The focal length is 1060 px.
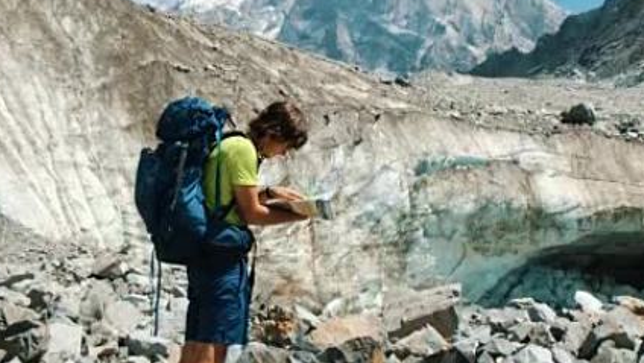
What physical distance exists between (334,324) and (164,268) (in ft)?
14.6

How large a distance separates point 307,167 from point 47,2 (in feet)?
14.5

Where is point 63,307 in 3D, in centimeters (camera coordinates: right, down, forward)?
(-253, 123, 1057)

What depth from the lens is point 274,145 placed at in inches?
233

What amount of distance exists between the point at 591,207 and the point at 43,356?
1001cm

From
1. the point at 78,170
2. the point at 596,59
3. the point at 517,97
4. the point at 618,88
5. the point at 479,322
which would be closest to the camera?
the point at 479,322

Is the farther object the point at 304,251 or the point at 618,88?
the point at 618,88

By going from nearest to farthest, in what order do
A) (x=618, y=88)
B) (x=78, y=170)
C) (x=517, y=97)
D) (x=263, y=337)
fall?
(x=263, y=337) < (x=78, y=170) < (x=517, y=97) < (x=618, y=88)

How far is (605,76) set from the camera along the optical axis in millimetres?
67332

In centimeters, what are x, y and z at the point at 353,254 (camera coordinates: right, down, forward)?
(43, 100, 1451)

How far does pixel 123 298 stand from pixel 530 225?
6703 millimetres

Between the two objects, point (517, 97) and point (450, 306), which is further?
point (517, 97)

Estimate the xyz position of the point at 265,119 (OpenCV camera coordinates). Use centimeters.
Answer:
(-32, -35, 591)

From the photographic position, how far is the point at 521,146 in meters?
16.1

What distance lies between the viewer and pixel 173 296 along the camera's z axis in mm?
12163

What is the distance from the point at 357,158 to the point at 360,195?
1.74 ft

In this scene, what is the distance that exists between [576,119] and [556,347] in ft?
43.1

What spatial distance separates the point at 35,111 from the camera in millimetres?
14283

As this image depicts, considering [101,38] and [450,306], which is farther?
[101,38]

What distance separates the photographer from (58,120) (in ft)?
47.3

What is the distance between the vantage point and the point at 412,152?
50.2 feet

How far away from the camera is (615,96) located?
135ft

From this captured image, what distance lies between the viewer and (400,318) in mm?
10343
